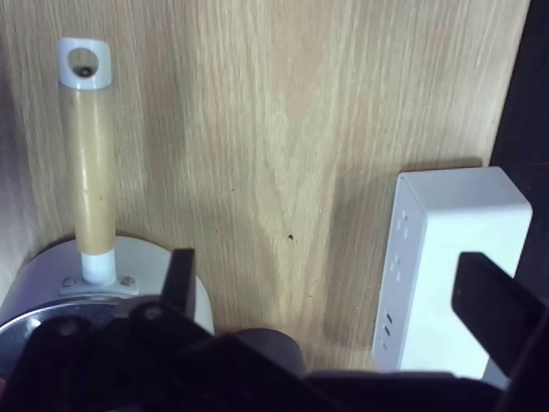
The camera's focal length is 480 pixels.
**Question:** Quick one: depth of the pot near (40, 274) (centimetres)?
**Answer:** 30.9 centimetres

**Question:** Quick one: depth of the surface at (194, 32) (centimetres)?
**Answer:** 30.4 centimetres

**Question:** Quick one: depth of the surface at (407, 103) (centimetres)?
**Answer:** 35.4 centimetres

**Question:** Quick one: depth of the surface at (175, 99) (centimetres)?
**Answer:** 32.1 centimetres

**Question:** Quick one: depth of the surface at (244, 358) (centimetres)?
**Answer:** 9.2 centimetres

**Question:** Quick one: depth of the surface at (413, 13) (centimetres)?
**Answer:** 32.6 centimetres

